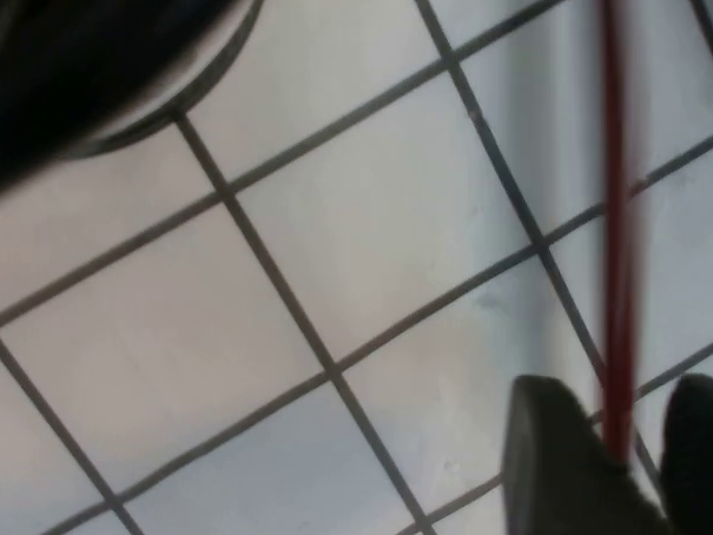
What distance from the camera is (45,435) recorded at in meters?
0.129

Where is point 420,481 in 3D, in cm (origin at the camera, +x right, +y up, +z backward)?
(1.3, -4.3, -14.3)

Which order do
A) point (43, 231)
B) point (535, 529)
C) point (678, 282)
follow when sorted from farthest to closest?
point (678, 282), point (43, 231), point (535, 529)

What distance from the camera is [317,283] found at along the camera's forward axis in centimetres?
13.3

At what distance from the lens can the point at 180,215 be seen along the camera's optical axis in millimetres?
127

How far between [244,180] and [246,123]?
1.0cm

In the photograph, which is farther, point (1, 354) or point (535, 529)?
point (1, 354)

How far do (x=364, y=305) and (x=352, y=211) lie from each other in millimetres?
18

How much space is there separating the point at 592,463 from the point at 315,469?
0.067m

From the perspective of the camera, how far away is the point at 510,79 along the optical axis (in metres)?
0.133

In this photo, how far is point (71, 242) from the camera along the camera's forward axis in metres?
0.125

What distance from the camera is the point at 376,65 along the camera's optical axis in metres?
0.129

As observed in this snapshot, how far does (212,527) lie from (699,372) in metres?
0.103

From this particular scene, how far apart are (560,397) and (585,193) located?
0.051m

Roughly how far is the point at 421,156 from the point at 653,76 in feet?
0.154

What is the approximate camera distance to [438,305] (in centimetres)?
13.8

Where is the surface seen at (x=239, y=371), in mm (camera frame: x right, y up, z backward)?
(-22, -20, -133)

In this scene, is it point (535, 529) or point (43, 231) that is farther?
point (43, 231)

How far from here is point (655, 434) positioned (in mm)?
150

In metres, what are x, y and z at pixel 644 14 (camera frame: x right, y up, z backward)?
(0.053, 0.047, -0.135)

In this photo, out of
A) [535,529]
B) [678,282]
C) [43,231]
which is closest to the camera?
[535,529]

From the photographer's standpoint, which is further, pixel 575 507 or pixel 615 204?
pixel 615 204

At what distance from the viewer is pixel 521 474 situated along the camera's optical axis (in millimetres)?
105
